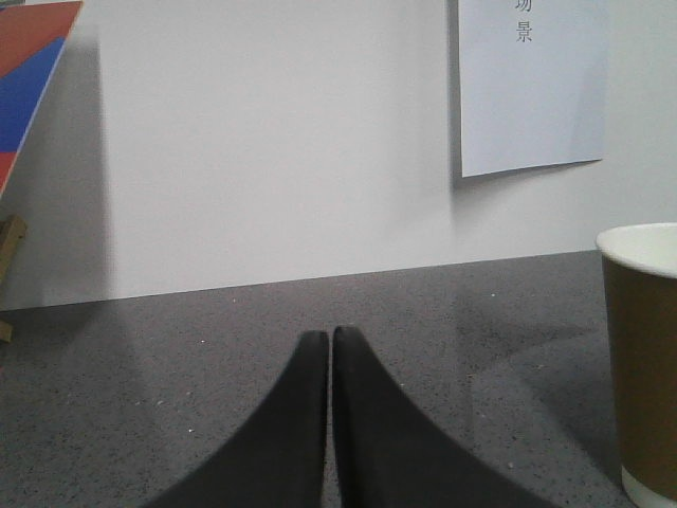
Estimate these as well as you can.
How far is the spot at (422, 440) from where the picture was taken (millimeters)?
Its depth is about 74 mm.

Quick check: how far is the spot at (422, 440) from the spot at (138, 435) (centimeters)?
Roughly 33.6 cm in a straight line.

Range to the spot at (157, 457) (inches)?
The depth is 13.1 in.

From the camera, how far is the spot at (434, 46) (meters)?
Roughly 0.609 m from the viewpoint.

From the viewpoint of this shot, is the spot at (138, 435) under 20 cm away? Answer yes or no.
No.

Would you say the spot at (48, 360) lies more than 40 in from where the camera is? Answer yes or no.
No.

